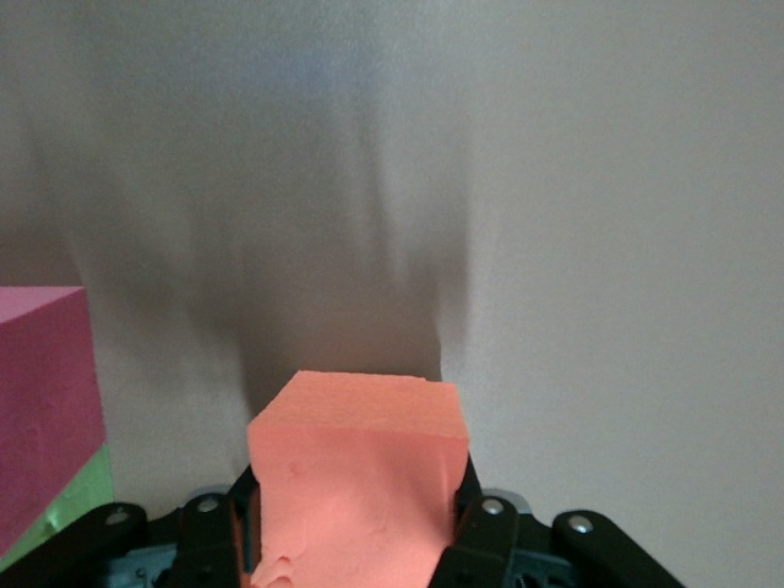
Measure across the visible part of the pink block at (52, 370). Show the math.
Physical size: about 6.6 cm
Edges: (52, 288), (52, 501)
Apparent size = 501 - 288 = 213 px
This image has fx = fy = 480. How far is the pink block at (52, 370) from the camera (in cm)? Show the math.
Distance = focal length * physical size / apparent size = 480 * 6.6 / 213 = 14.9 cm
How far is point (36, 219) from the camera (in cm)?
15.4
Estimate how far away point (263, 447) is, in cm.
12.8
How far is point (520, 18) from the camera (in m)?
0.156
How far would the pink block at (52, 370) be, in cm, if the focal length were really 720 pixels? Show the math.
Distance = focal length * physical size / apparent size = 720 * 6.6 / 213 = 22.3 cm
